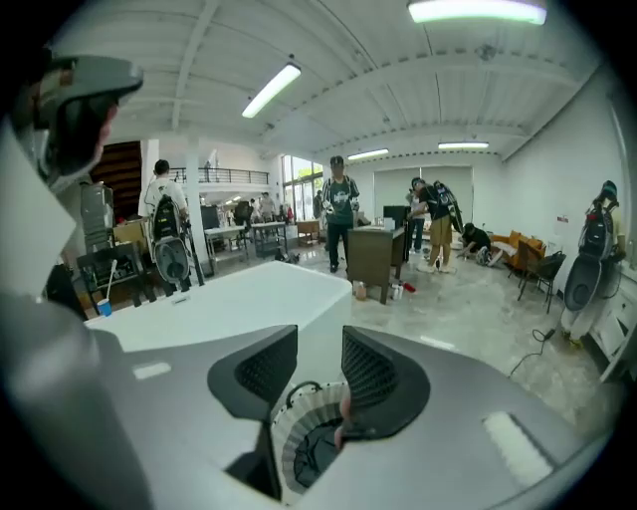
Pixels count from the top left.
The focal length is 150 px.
- the spot at (415, 334) depth (from camera): 1.04 m
- the spot at (285, 119) to the spot at (302, 127) straight line: 0.55 m
- closest between the spot at (382, 252) and the spot at (302, 127): The spot at (382, 252)
- depth of the spot at (285, 119): 2.24 m
- the spot at (263, 220) z distance from camera: 4.05 m
- front-most of the spot at (260, 225), the spot at (396, 276): The spot at (396, 276)
